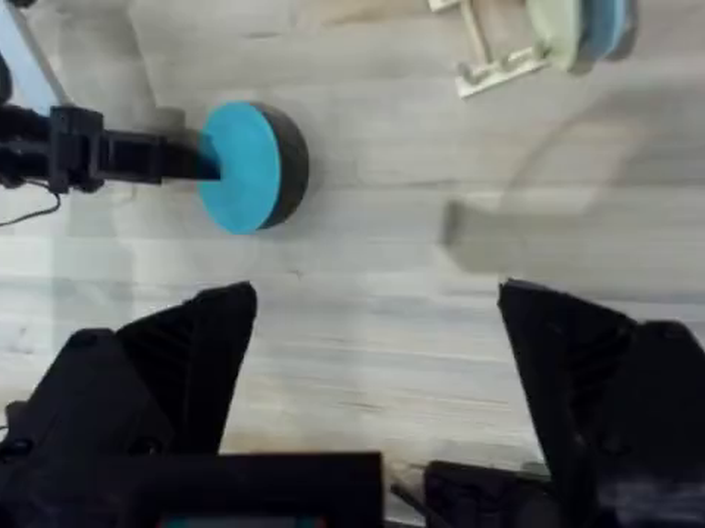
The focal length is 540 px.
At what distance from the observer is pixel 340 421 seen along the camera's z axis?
0.511m

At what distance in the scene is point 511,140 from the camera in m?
0.412

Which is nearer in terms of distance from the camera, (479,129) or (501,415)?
(479,129)

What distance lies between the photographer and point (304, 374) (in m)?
0.514

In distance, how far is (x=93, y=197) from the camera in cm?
56.0

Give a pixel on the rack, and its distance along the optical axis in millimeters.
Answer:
(504, 69), 392 millimeters

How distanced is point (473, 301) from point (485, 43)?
0.205 metres

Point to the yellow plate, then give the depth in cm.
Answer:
(555, 27), 33.1 cm

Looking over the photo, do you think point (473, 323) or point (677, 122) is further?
point (473, 323)

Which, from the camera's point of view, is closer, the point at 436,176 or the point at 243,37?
the point at 436,176

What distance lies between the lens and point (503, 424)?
1.497 feet

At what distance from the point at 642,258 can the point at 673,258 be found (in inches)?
0.82

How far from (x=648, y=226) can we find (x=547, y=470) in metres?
0.219

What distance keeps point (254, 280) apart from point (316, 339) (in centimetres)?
8.1

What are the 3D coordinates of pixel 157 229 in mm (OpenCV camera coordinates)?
(-192, -34, 540)

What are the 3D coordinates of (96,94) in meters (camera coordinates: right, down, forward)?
(-0.252, -0.167, 0.536)

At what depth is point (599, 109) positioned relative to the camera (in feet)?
1.273

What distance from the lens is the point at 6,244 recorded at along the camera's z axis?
61.2cm

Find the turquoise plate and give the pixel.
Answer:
[244, 166]

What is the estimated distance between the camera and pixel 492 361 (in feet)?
1.474
